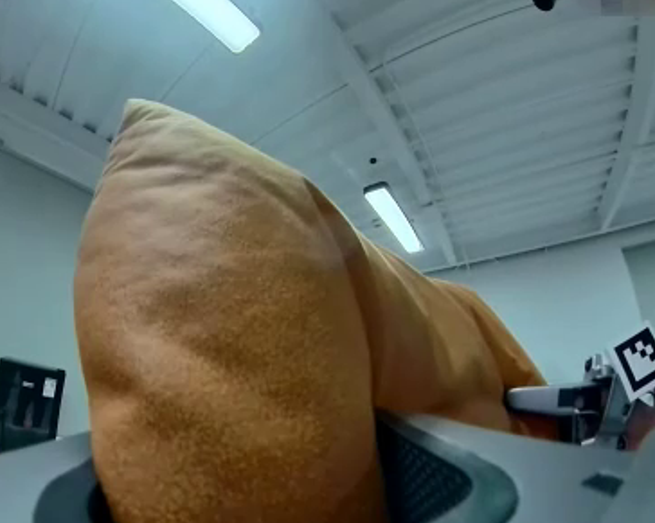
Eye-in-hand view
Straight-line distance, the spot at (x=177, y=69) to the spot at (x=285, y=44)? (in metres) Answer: about 0.718 m
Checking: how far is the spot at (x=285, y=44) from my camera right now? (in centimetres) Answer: about 134.4 cm
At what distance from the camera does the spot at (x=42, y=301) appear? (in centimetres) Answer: about 134.1 cm
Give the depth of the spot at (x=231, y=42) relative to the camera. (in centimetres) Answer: about 102.4 cm
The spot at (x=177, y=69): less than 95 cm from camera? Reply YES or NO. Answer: NO
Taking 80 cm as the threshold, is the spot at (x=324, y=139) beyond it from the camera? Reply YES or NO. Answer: YES
